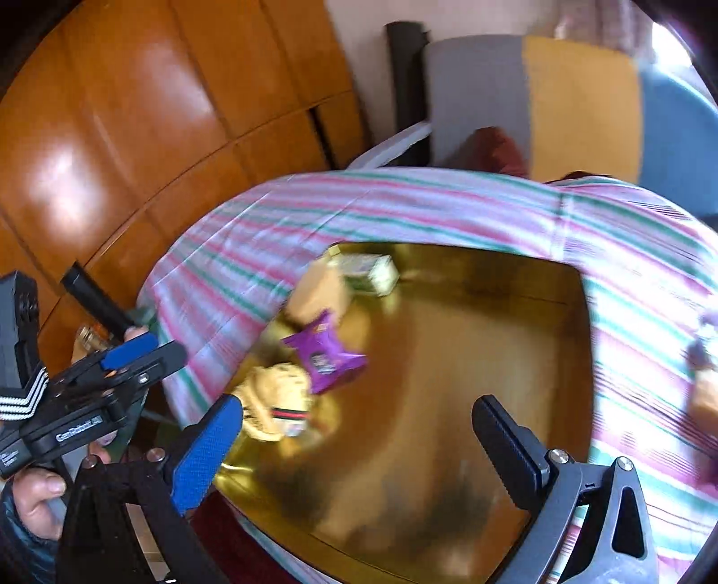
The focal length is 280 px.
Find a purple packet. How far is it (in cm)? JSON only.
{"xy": [322, 356], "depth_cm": 23.8}
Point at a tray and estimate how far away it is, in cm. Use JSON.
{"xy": [390, 489], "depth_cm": 17.8}
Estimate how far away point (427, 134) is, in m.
0.83
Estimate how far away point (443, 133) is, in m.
0.81
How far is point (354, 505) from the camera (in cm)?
17.6
